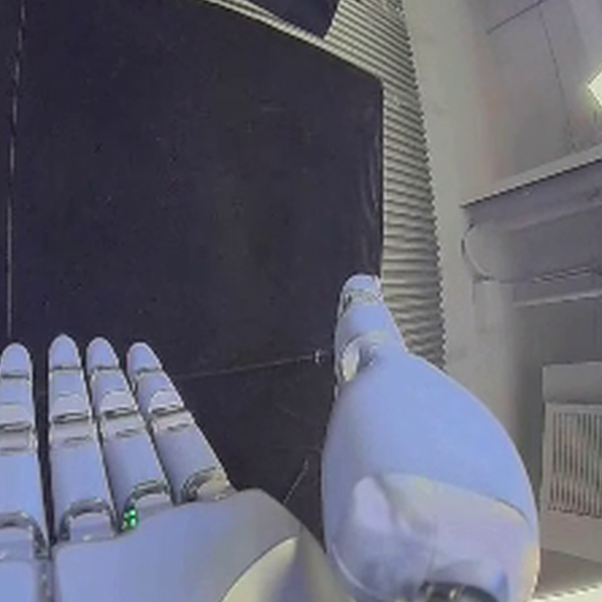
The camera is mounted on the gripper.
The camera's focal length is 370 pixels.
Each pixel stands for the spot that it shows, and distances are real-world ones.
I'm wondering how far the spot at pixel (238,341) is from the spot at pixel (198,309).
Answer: Taking depth into account, the spot at pixel (198,309) and the spot at pixel (238,341) are 13.2 cm apart.
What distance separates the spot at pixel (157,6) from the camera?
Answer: The spot at pixel (157,6) appears at a camera distance of 73.9 cm.
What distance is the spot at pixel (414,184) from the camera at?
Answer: The estimated depth of the spot at pixel (414,184) from the camera is 141.6 cm.
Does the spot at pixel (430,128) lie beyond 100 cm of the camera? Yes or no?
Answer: yes
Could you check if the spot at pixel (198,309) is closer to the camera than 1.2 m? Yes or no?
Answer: yes
